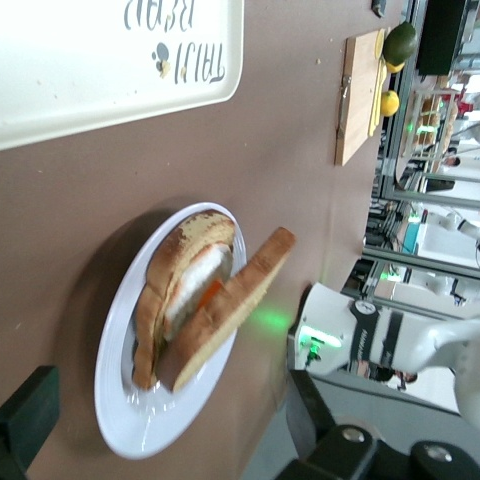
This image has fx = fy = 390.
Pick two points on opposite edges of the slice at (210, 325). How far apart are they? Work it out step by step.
Actual span ~ 15.4 cm
Opposite edges: (161, 380), (293, 236)
Apparent span = sqrt((293 - 161)**2 + (380 - 236)**2) = 195 px
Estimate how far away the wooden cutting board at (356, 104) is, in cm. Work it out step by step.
Actual span ~ 24.1 cm
Opposite edges: (350, 157), (364, 34)
Apparent span = sqrt((364 - 350)**2 + (157 - 34)**2) = 124 px
Distance from the camera = focal length * actual span / apparent span = 390 * 24.1 / 124 = 75.8 cm
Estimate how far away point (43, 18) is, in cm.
20.0
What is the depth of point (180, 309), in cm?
29.2
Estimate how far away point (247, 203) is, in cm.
47.1
